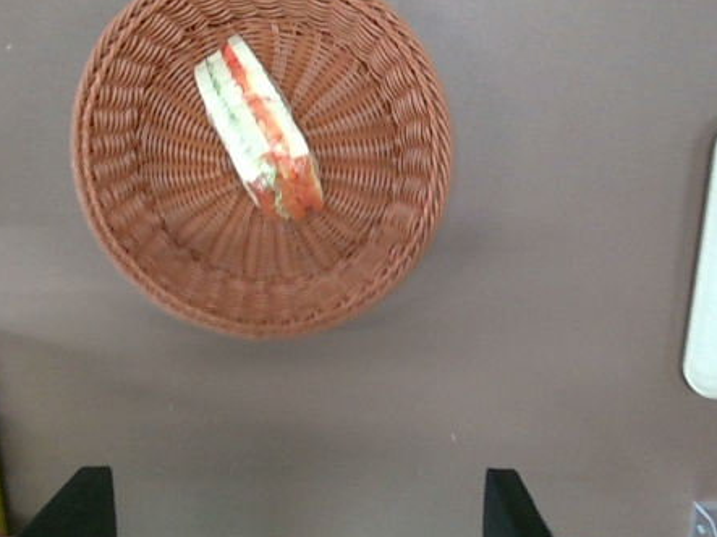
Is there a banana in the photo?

No, there isn't.

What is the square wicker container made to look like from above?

The wicker container is round, not square, and looks like a woven bowl from above.

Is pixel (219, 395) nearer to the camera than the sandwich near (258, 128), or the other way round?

the sandwich near (258, 128)

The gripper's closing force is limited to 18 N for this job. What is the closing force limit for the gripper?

The closing force limit is 18 N.

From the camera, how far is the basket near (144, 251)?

52 centimetres

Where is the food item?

The sandwich is in the woven basket.

